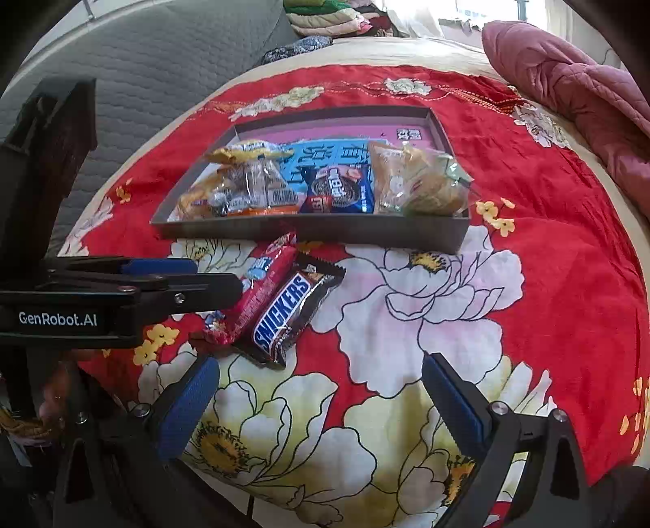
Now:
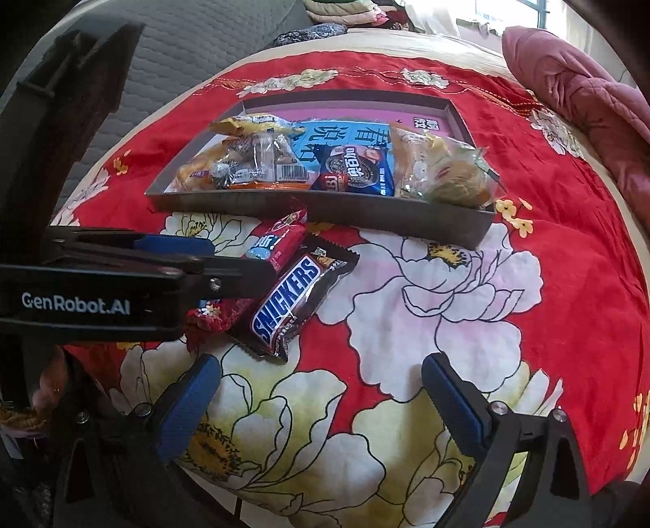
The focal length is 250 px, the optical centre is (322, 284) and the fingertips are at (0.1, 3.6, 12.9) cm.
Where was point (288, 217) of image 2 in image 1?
[279, 240]
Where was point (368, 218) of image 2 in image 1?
[352, 234]
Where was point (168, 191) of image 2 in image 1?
[171, 219]
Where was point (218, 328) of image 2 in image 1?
[224, 341]
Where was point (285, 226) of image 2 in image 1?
[277, 248]
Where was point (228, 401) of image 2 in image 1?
[235, 404]
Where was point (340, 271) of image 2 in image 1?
[329, 285]
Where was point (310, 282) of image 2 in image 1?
[302, 296]
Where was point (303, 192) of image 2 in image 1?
[291, 216]
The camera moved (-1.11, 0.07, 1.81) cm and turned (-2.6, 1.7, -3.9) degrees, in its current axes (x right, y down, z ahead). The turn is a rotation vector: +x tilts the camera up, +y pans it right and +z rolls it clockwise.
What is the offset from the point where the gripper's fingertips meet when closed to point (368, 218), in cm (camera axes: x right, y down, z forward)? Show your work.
Same point in image 1: (352, 234)
Lens distortion: too large to triangulate
Estimated depth ≈ 15.7 cm
Right of the camera ≈ 3.0 cm
Down from the camera ≈ -4.3 cm
From the fingertips = (right, down, depth) - fingertips = (3.0, -4.3, 15.7) - (0.1, 3.6, 12.9) = (2.9, -7.9, 2.8) cm
Would closing now pinch that exact spot? no
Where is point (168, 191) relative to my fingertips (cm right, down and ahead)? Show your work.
Same point in image 1: (171, 219)
Lens distortion: too large to triangulate
Estimated depth ≈ 21.6 cm
Right of the camera ≈ -16.4 cm
Down from the camera ≈ -9.9 cm
From the fingertips = (right, down, depth) - fingertips = (-16.4, -9.9, 21.6) - (0.1, 3.6, 12.9) = (-16.5, -13.5, 8.7) cm
Would closing now pinch that exact spot? no
